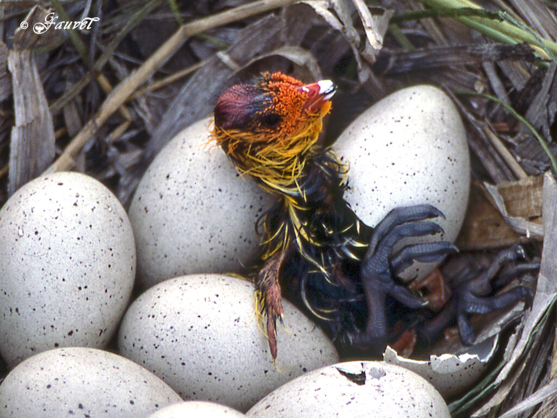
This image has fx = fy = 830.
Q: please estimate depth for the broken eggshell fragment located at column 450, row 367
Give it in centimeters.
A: roughly 19.8 cm
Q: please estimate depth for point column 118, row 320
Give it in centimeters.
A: roughly 21.0 cm
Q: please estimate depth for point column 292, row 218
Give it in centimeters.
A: roughly 21.1 cm
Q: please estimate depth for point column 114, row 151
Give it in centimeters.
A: roughly 24.0 cm
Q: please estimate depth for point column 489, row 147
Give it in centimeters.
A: roughly 22.5 cm
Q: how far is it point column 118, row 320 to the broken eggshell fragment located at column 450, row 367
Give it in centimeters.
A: roughly 8.3 cm
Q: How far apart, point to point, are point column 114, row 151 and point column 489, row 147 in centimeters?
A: roughly 10.6 cm
